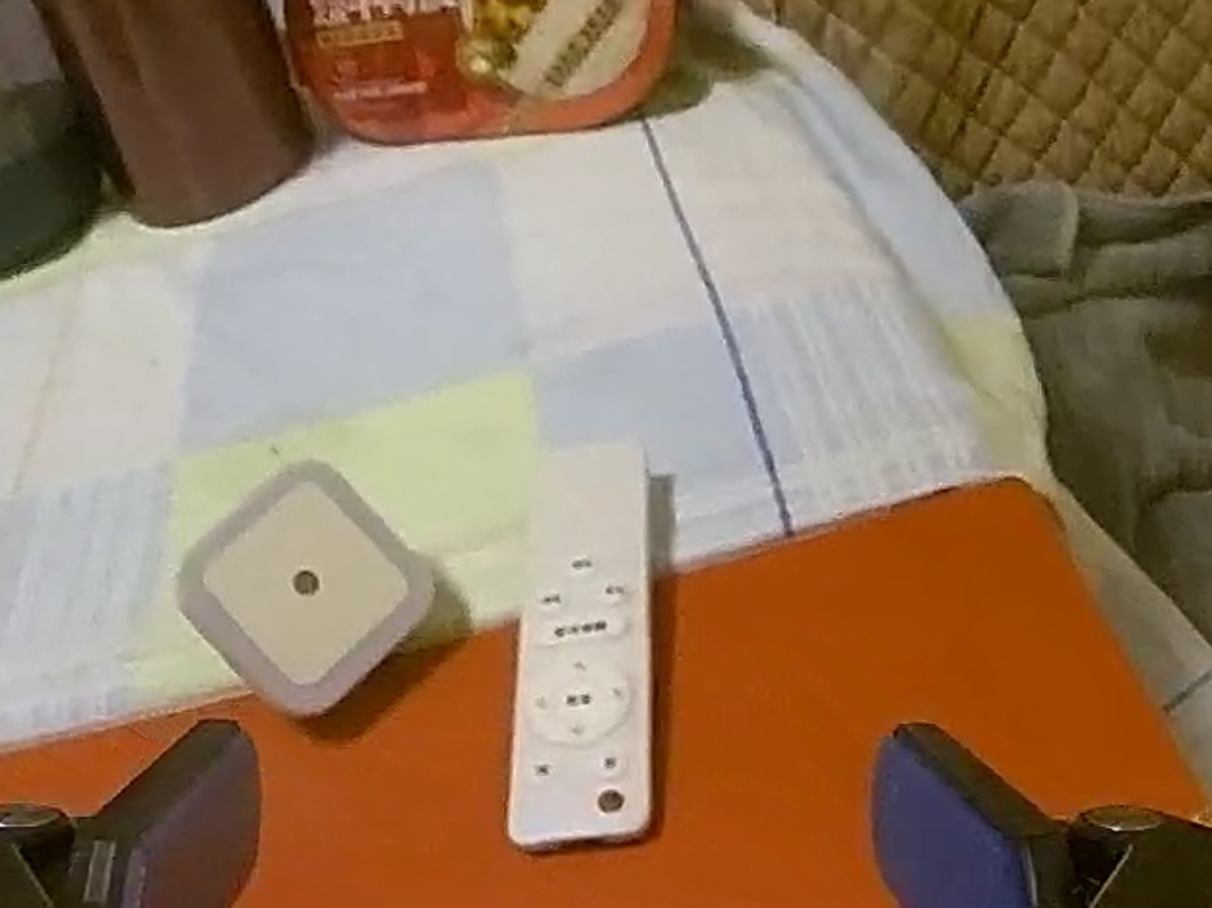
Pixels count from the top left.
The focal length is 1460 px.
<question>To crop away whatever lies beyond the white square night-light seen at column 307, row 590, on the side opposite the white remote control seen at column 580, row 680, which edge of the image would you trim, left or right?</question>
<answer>left</answer>
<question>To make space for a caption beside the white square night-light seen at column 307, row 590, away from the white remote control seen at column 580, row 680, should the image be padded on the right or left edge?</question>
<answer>left</answer>
